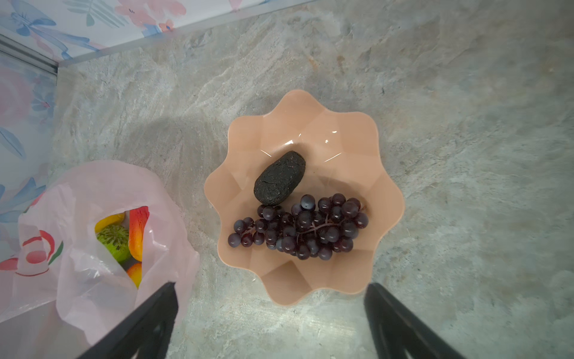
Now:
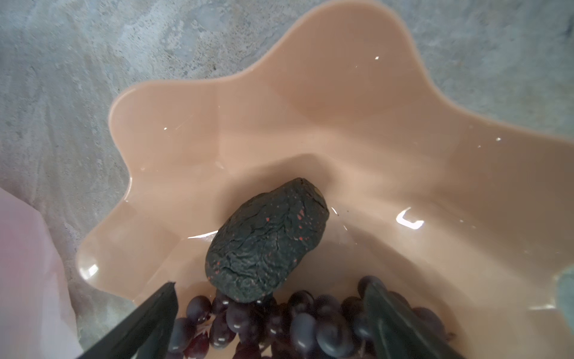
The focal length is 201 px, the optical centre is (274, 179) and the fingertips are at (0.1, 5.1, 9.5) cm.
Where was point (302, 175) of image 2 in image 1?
[294, 150]
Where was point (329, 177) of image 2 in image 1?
[306, 153]
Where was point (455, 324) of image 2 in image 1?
[366, 202]
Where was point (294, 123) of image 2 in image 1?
[291, 131]
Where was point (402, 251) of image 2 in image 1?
[342, 180]
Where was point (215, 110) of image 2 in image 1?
[260, 126]
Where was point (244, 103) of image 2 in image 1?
[270, 123]
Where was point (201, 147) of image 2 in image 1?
[254, 143]
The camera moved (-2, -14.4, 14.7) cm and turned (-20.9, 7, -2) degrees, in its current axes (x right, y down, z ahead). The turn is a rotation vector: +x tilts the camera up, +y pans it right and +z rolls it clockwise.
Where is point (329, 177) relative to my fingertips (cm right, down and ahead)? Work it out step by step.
Same point in image 1: (306, 153)
Lens distortion: small
Corrected for the turn = (306, 153) rotated by (20.9, -7, 2) degrees = (286, 73)
Disparity in y = 73 − 177 = -104 px
Pixels from centre = 73 − 179 = -106 px
Depth = (focal length × move down − pixels from centre × move ahead) / disparity = (201 × (-14.4) − (-106) × 14.7) / (-104) = (-2894.4 − (-1558.2)) / (-104) = -1336.2 / (-104) = 12.8 cm
Right of the camera = (x − centre x) × depth / focal length = (329 − 274) × 12.8 / 201 = 3.5 cm
Down from the camera = (y − centre y) × depth / focal length = (177 − 179) × 12.8 / 201 = -0.1 cm
Offset = (right, down, depth) − fingertips = (3.5, -0.1, 12.8) − (0.1, 5.1, 9.5) = (3.4, -5.2, 3.3) cm
Between the fingers? no
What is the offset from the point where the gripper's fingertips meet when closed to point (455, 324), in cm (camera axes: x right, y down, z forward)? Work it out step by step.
Same point in image 1: (366, 202)
Lens distortion: small
Corrected for the turn = (366, 202) rotated by (20.9, -7, 2) degrees = (340, 131)
Disparity in y = 131 − 324 = -193 px
Pixels from centre = 131 − 179 = -48 px
Depth = (focal length × move down − pixels from centre × move ahead) / disparity = (201 × (-14.4) − (-48) × 14.7) / (-193) = (-2894.4 − (-705.6)) / (-193) = -2188.8 / (-193) = 11.3 cm
Right of the camera ≈ 10.2 cm
Down from the camera ≈ 7.6 cm
Offset = (right, down, depth) − fingertips = (10.2, 7.6, 11.3) − (0.1, 5.1, 9.5) = (10.1, 2.5, 1.8) cm
Between the fingers? no
